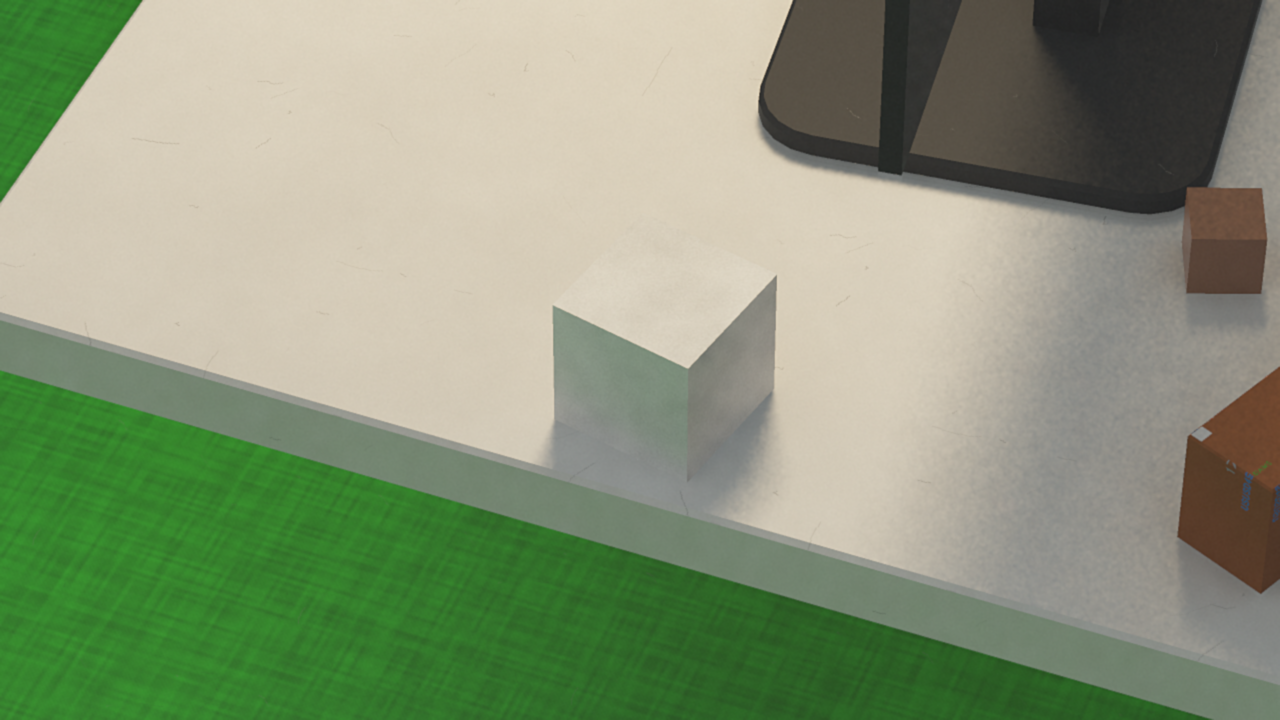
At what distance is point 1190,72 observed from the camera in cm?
198.8

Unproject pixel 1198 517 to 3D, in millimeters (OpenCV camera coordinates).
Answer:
(189, 53, 1817)

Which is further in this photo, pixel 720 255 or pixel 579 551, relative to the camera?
pixel 579 551

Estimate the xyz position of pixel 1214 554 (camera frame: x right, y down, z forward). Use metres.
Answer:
(0.195, 0.066, 1.821)

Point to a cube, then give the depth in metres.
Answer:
(1224, 240), 1.900 metres

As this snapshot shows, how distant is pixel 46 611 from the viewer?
3.026m

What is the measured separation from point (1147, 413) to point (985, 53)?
0.608 feet

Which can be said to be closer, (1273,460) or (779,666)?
(1273,460)

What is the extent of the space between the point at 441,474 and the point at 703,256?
0.121 metres

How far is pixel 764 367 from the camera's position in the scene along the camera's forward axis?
1869 mm

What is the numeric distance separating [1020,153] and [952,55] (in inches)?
2.30

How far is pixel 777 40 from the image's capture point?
2.003 metres

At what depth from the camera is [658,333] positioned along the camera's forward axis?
1.824 metres

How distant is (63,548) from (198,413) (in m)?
1.172

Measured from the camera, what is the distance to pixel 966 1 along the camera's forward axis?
2016mm

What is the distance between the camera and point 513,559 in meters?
3.054

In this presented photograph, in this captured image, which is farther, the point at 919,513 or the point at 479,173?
the point at 479,173

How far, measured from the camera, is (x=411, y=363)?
1.893 meters
